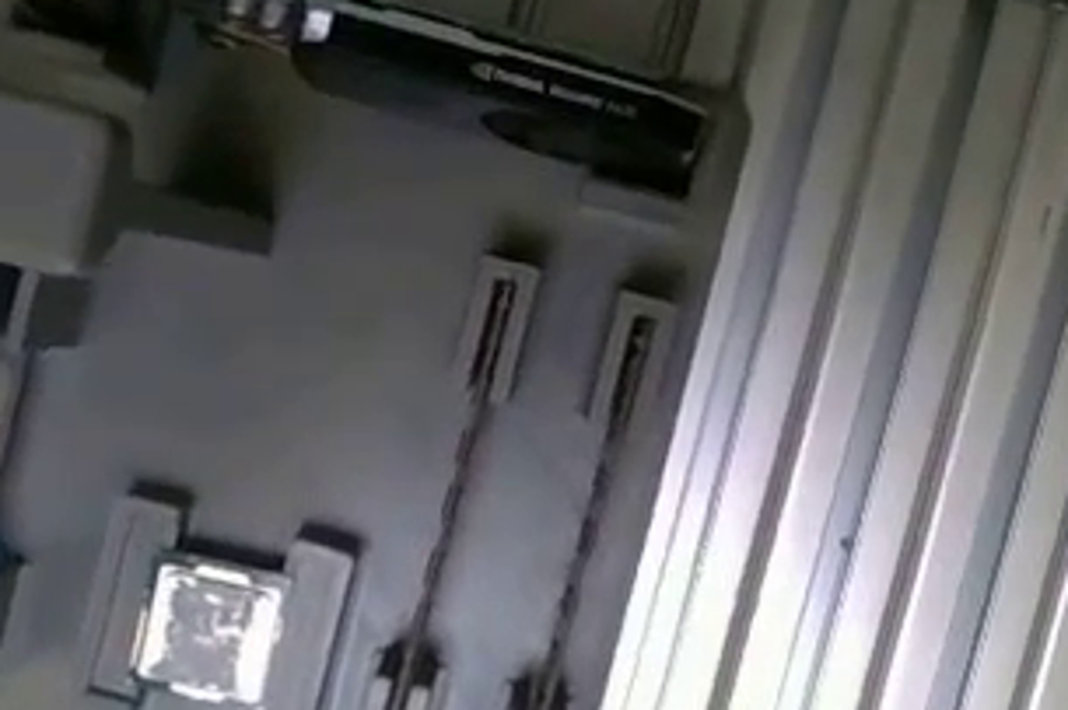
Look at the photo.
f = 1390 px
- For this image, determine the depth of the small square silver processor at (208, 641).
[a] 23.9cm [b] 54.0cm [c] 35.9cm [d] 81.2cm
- c
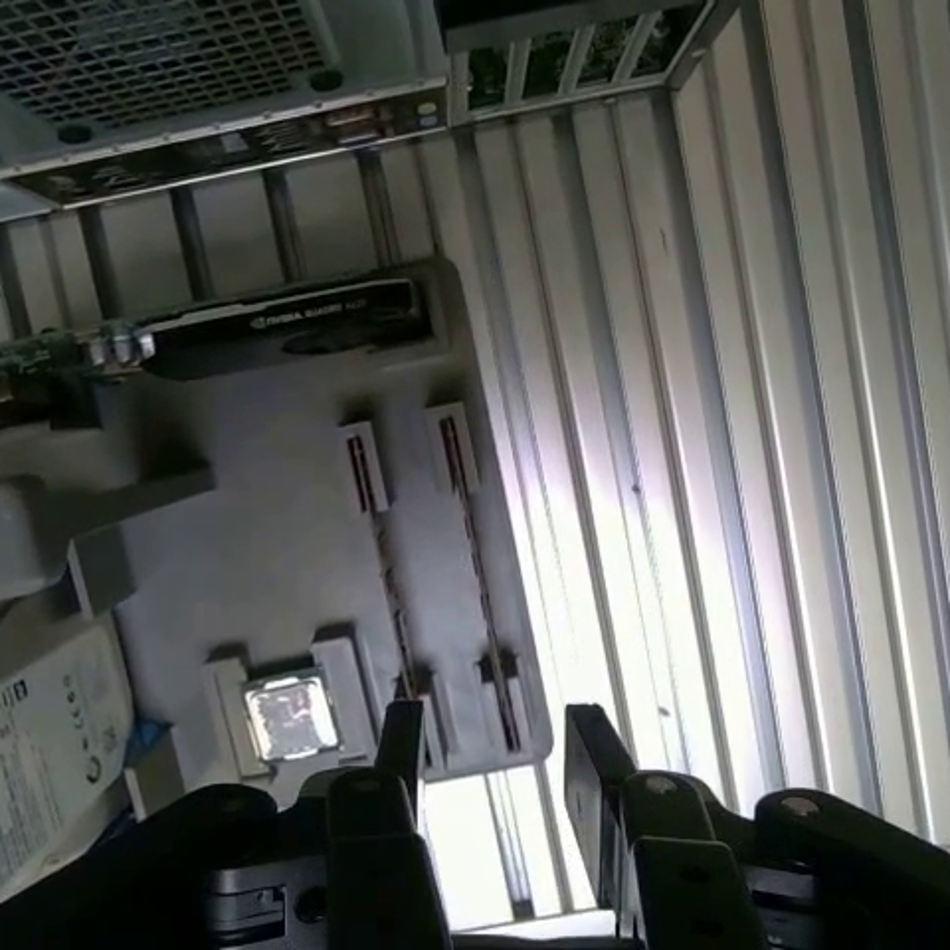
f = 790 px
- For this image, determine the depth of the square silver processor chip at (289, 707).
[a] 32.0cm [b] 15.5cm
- a
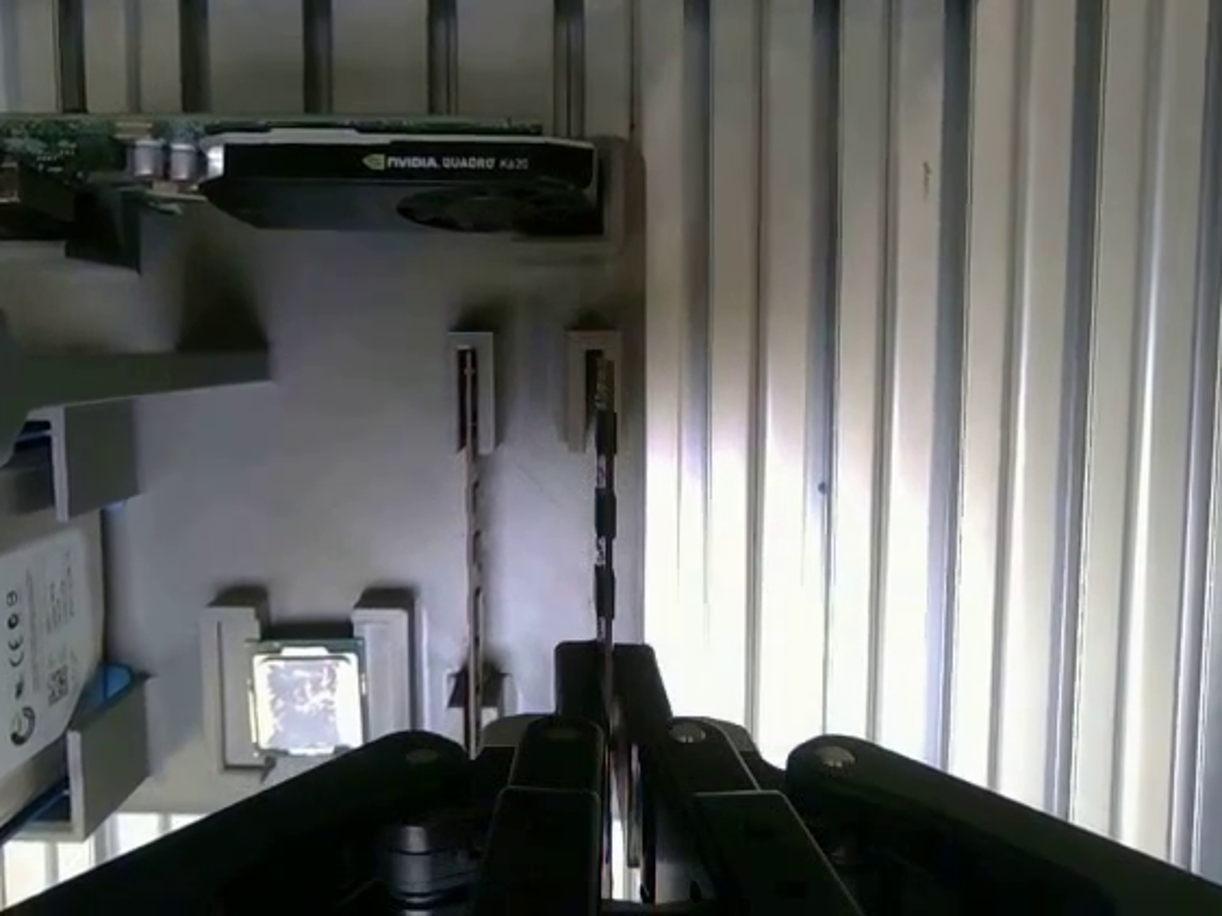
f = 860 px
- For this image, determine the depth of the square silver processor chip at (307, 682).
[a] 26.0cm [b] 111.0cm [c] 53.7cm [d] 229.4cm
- a
